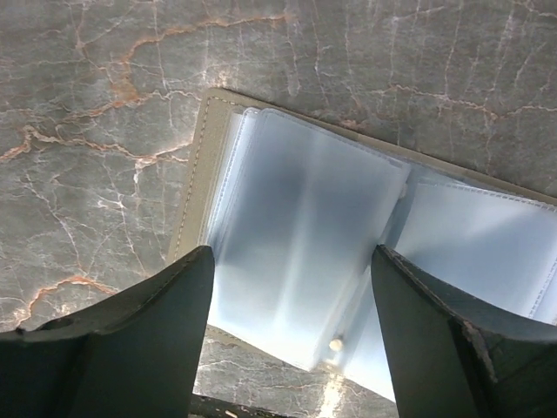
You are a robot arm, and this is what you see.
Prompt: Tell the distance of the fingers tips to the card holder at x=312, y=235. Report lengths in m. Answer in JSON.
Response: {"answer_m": 0.011}

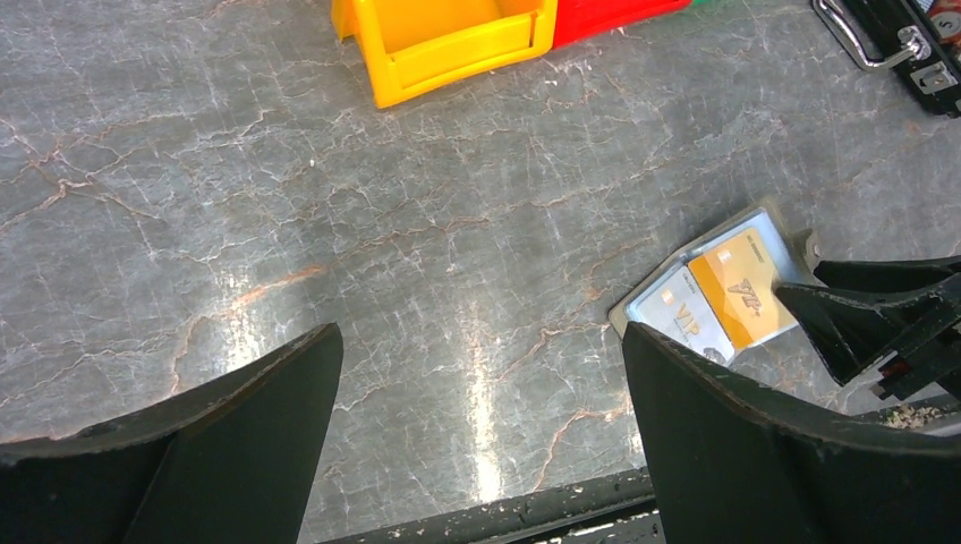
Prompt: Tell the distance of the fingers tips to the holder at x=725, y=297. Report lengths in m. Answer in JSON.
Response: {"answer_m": 0.285}

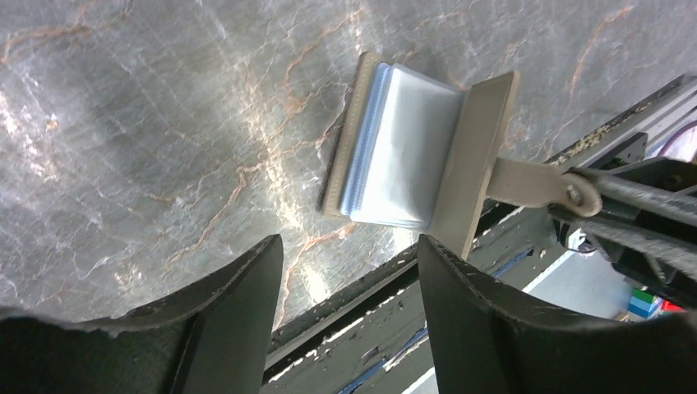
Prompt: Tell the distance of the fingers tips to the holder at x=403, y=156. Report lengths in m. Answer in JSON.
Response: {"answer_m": 0.103}

